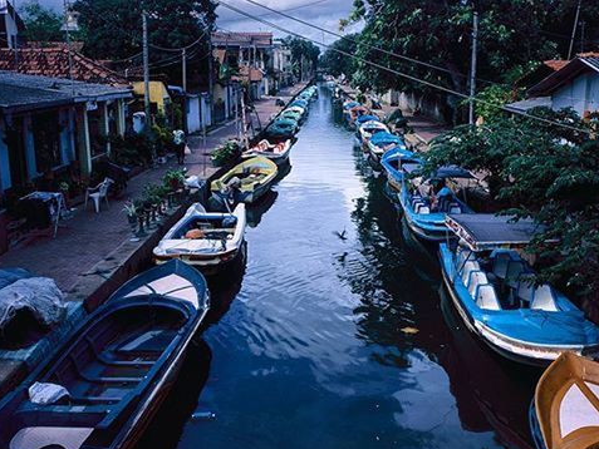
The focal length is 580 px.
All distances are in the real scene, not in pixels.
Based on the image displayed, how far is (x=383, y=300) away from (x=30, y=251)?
757cm

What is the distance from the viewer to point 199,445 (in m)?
7.98

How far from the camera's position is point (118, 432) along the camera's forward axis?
262 inches

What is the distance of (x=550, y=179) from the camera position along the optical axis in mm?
9723

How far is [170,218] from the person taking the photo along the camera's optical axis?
1577 centimetres

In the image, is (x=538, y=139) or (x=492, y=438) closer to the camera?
(x=492, y=438)

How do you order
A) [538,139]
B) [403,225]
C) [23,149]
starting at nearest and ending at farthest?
[538,139], [23,149], [403,225]

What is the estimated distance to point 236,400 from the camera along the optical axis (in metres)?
8.96

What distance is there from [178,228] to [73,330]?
5672 millimetres

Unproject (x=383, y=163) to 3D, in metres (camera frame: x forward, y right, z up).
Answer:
(23.78, 3.51, 2.54)

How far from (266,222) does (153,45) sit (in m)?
14.7

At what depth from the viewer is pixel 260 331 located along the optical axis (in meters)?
11.3

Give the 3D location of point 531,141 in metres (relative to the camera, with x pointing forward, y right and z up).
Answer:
(11.16, 4.59, 1.65)

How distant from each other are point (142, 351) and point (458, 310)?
5961 millimetres

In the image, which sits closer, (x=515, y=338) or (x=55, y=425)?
(x=55, y=425)

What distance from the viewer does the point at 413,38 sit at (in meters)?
26.5

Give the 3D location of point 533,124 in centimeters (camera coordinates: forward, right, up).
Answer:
(1254, 519, 222)

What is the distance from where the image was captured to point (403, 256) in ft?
52.2

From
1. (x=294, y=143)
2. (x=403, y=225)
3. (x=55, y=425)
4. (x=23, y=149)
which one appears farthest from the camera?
(x=294, y=143)

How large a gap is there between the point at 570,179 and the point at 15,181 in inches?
504

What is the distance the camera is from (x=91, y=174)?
17816 mm

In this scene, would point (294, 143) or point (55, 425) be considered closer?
point (55, 425)

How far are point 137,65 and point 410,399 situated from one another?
92.5ft
